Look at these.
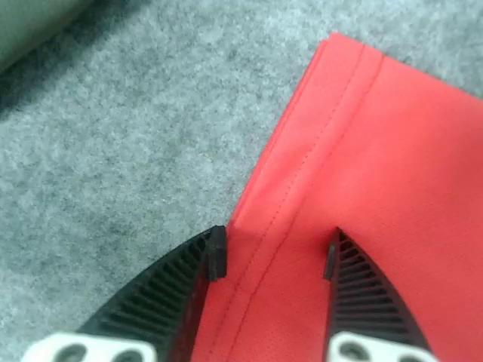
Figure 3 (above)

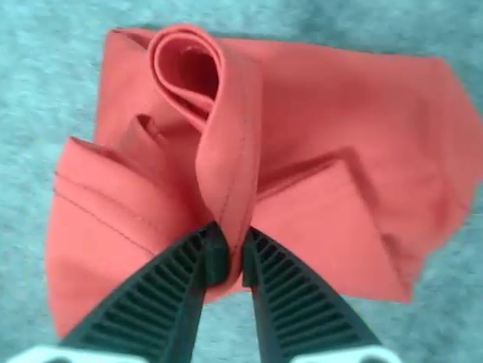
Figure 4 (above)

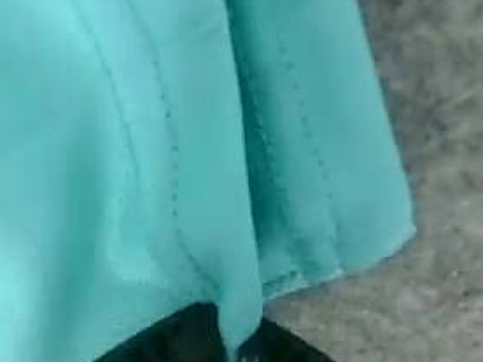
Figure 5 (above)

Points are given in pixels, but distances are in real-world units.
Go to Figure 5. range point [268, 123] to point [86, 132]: 0.028 meters.
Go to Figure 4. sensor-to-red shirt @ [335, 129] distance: 0.189 meters.
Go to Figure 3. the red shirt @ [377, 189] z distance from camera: 0.119 meters.
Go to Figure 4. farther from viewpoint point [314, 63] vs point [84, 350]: Point [314, 63].
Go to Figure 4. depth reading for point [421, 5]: 0.188 meters.
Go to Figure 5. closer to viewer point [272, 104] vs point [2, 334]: Point [272, 104].
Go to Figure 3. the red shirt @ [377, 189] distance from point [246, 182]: 0.046 meters.
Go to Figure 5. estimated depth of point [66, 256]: 0.134 meters.
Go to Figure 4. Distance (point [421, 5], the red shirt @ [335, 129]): 0.074 meters.
